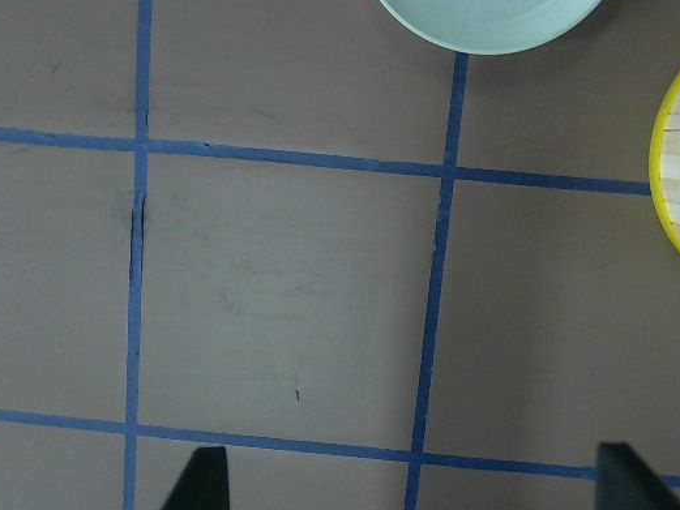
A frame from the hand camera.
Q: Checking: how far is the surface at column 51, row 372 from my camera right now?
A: The depth is 51.7 cm.
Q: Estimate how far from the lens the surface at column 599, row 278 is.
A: It's 47.1 cm away.
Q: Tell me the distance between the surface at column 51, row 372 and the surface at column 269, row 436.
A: They're about 19.0 cm apart.
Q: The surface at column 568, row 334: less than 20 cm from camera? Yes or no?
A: no
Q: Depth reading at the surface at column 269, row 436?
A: It's 51.4 cm away.
